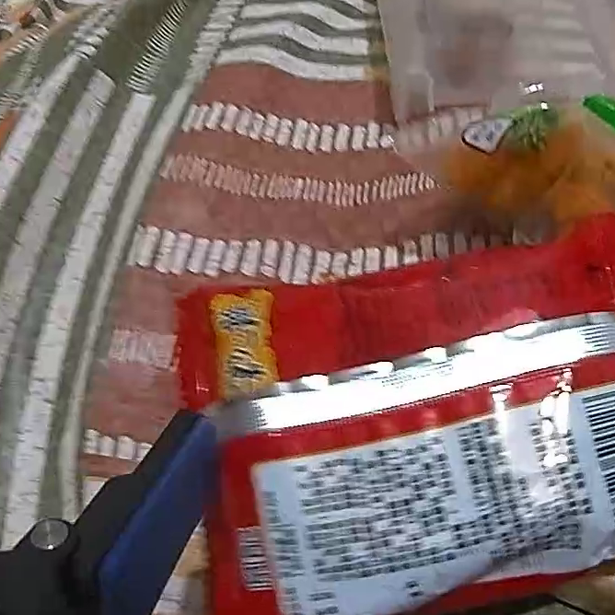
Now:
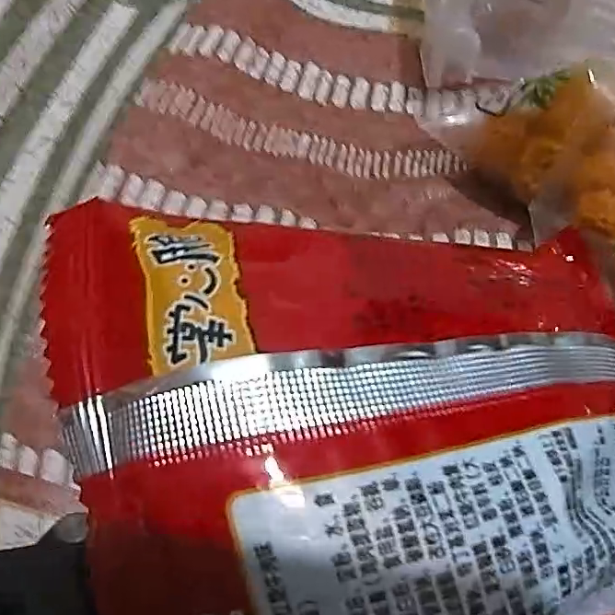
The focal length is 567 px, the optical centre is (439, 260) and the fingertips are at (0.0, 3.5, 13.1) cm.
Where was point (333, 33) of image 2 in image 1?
[317, 89]
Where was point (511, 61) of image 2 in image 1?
[465, 86]
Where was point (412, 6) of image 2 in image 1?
[382, 53]
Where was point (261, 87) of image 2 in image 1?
[260, 145]
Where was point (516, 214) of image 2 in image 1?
[471, 217]
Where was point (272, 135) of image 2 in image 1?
[273, 183]
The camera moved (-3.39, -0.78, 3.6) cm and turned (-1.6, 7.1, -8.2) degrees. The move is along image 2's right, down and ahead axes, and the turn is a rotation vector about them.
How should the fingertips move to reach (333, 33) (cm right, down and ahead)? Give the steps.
Match in image 1: (317, 89)
Lens distortion: noticeable, but triangulation still works here
Corrected for the turn = (317, 89) rotated by (1.6, -7.1, 8.2) degrees = (268, 44)
Shift in x = 268 - 333 = -65 px
Pixels from centre = 268 - 439 = -171 px
Depth = (focal length * move right - pixels from centre * move ahead) / shift = (567 * (-3.39) - (-171) * 3.6) / (-65) = (-1922.13 - (-615.6)) / (-65) = -1306.53 / (-65) = 20.1 cm
Right of the camera ≈ -4.0 cm
Down from the camera ≈ -8.6 cm
Offset = (right, down, depth) - fingertips = (-4.0, -8.6, 20.1) - (0.0, 3.5, 13.1) = (-4.0, -12.1, 7.0) cm
Between the fingers? no
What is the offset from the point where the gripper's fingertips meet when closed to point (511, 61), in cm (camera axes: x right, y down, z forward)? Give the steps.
Match in image 1: (465, 86)
Lens distortion: small
Corrected for the turn = (465, 86) rotated by (1.6, -7.1, 8.2) degrees = (421, 69)
Shift in x = 421 - 511 = -90 px
Pixels from centre = 421 - 439 = -18 px
Depth = (focal length * move right - pixels from centre * move ahead) / shift = (567 * (-3.39) - (-18) * 3.6) / (-90) = (-1922.13 - (-64.8)) / (-90) = -1857.33 / (-90) = 20.6 cm
Right of the camera ≈ 2.8 cm
Down from the camera ≈ -7.6 cm
Offset = (right, down, depth) - fingertips = (2.8, -7.6, 20.6) - (0.0, 3.5, 13.1) = (2.8, -11.1, 7.5) cm
Between the fingers? no
